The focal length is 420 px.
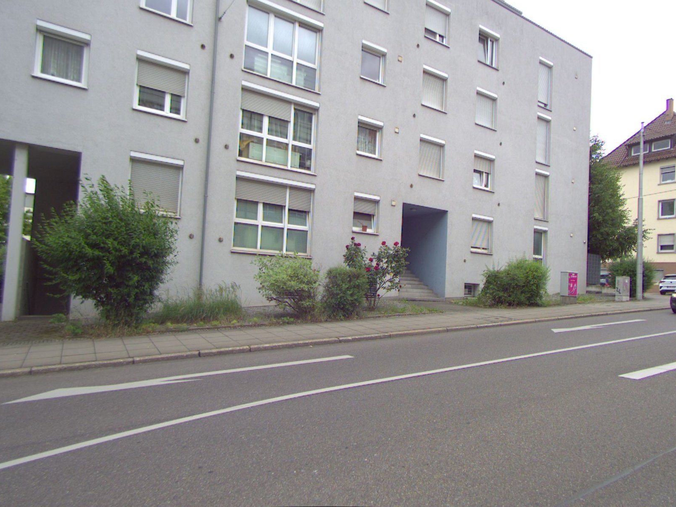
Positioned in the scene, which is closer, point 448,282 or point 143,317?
point 143,317

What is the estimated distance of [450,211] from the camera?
17.8 meters

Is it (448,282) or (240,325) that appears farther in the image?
(448,282)

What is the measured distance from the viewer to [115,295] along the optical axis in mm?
8778

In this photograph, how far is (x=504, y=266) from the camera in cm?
1618

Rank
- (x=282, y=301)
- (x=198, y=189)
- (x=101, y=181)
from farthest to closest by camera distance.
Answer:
(x=198, y=189), (x=282, y=301), (x=101, y=181)

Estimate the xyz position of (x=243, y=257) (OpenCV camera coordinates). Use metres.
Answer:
(-2.96, 0.13, 12.87)

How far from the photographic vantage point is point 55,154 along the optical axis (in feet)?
38.6

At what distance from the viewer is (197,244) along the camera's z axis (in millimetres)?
12104

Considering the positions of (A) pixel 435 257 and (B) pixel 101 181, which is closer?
(B) pixel 101 181

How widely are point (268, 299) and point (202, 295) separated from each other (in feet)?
10.6

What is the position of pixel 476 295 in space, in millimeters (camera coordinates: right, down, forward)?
(5338, 1538, 16197)

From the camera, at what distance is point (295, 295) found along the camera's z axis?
11.5 meters

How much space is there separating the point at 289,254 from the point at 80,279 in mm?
4977

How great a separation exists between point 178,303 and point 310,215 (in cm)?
538

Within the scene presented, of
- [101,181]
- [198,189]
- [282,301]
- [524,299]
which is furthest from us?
[524,299]

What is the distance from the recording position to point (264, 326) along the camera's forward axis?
9645mm

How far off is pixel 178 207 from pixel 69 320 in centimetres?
421

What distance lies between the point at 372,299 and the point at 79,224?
27.8 ft

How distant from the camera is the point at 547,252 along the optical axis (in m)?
21.5

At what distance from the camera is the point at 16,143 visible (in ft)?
32.8

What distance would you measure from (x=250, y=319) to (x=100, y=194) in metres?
4.33

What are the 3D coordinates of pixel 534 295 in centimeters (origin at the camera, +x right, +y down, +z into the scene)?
(757, 158, 1625)
